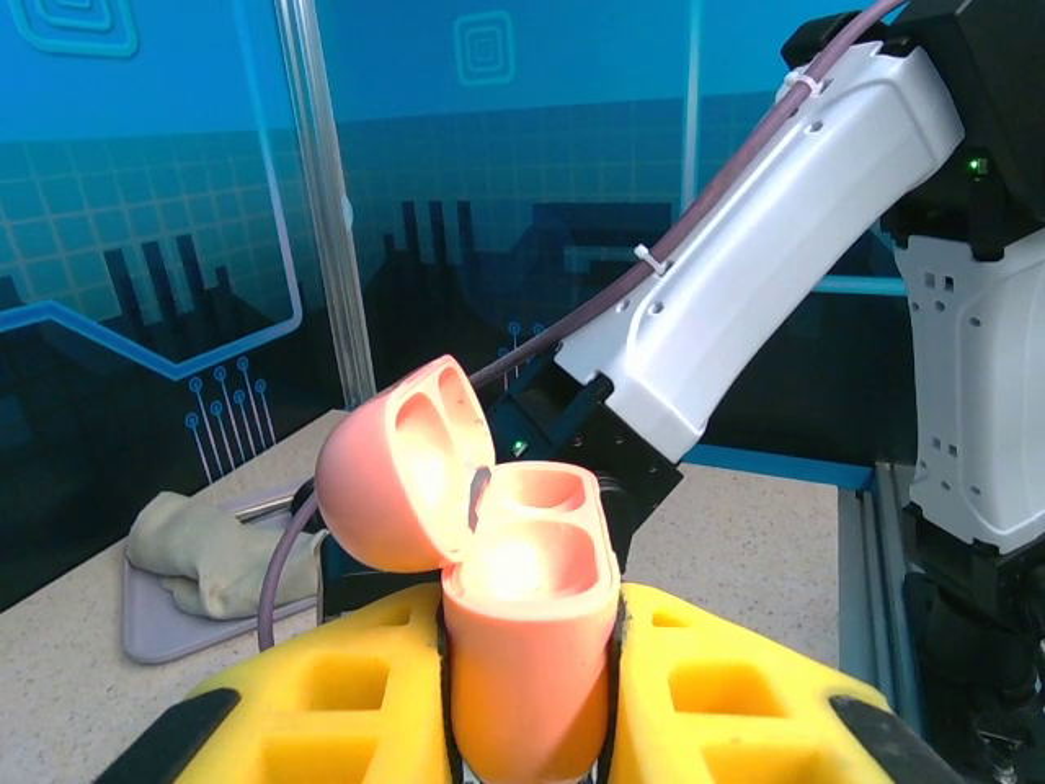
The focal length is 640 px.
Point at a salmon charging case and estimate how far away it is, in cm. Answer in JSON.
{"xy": [528, 631], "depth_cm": 6.6}
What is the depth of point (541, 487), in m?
0.097
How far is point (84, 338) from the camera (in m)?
0.636
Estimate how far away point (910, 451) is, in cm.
71.7
